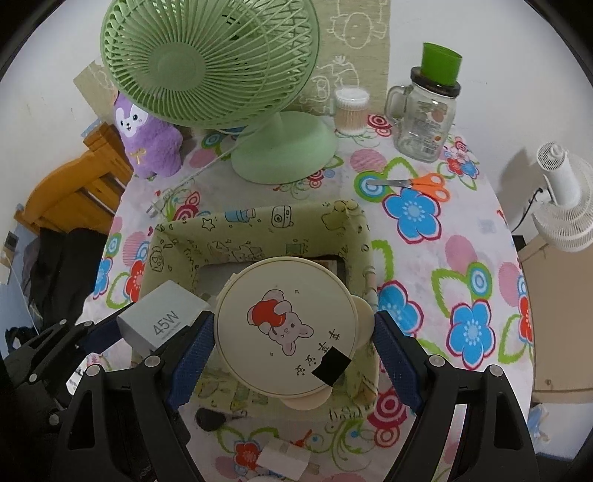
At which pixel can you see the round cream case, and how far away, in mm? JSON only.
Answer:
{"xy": [287, 330], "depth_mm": 108}

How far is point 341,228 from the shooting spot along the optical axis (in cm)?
19.1

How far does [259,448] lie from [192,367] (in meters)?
0.199

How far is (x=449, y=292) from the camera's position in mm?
222

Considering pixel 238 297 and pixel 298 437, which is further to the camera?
pixel 298 437

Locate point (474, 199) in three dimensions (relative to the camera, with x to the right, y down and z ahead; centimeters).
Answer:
(27.7, -8.3, 26.3)

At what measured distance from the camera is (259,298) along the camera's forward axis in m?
0.112

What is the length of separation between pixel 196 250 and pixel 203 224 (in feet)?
0.179

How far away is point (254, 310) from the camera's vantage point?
0.110 m

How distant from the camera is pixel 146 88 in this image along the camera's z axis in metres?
0.135

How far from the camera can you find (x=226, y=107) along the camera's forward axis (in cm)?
17.0

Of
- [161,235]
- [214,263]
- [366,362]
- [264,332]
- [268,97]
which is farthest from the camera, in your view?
[214,263]

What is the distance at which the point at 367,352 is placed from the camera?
0.434ft

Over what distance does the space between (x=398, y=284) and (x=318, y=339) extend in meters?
0.167

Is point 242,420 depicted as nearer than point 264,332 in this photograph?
No

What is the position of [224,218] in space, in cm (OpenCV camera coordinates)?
(-6.0, -3.0, 18.6)

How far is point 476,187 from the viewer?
0.270 m

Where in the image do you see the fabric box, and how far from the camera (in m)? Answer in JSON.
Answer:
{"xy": [259, 223], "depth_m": 0.187}

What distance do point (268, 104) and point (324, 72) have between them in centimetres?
21.2
